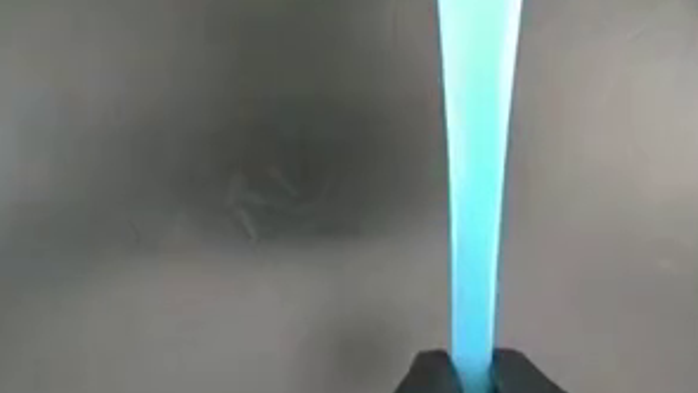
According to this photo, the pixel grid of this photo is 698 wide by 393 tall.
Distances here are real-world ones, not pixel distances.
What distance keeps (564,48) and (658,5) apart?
23 mm

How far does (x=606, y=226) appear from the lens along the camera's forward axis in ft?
0.576

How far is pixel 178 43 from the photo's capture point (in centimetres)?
15.7

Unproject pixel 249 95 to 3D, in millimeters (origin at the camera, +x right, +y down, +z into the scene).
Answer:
(-20, -20, 160)

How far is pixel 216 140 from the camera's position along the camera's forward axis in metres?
0.161

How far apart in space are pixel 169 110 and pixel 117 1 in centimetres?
2.3

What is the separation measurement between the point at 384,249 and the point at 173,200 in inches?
1.83

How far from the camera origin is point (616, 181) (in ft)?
0.569

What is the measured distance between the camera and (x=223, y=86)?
159 millimetres

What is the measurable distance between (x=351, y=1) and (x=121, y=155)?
5.6 cm

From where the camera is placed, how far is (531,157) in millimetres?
170

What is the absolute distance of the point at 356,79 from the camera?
0.162m

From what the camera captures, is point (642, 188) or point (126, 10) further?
point (642, 188)

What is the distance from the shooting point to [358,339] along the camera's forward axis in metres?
0.174

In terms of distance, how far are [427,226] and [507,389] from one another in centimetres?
8.5

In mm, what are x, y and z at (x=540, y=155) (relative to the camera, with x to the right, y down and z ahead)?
(43, -9, 170)

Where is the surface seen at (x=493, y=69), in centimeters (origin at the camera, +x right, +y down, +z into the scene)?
(1.9, -1.6, 10.0)

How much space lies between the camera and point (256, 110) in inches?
6.33

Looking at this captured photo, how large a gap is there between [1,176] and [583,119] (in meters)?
0.123
